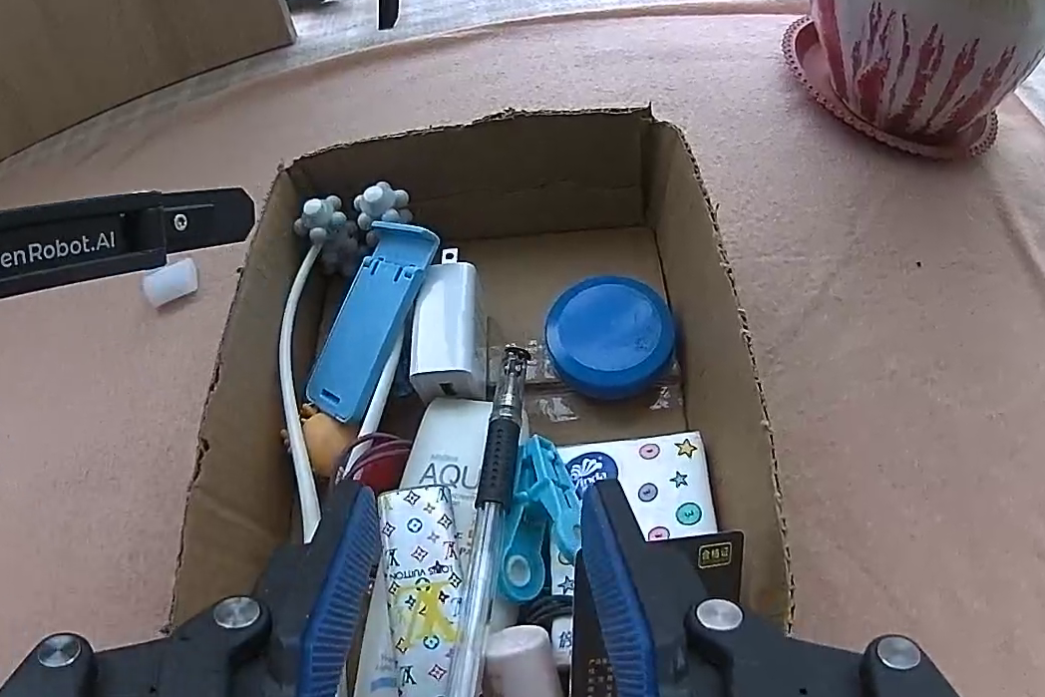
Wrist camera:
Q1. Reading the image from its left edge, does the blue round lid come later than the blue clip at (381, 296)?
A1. yes

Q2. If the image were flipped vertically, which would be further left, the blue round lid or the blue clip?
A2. the blue clip

